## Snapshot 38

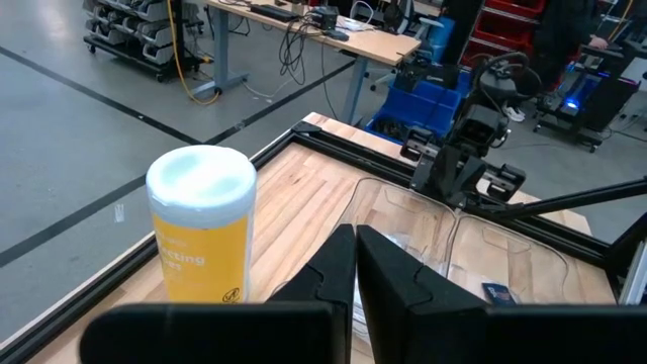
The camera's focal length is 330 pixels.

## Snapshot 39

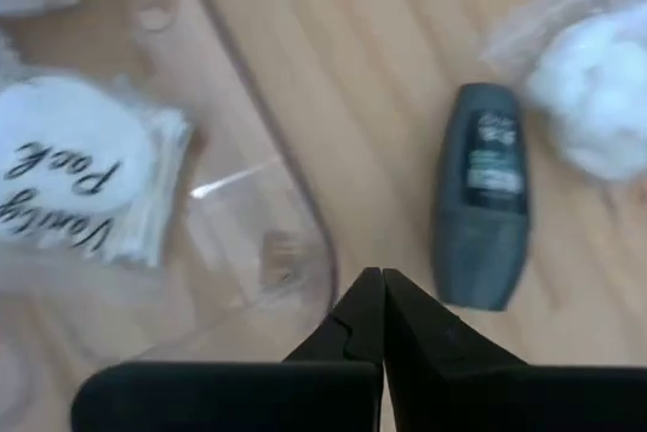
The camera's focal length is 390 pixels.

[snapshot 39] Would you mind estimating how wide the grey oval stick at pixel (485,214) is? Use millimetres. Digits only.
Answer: 42
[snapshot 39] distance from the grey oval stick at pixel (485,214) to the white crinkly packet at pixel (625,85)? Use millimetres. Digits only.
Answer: 100
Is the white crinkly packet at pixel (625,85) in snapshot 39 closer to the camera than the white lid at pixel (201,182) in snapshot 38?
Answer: Yes.
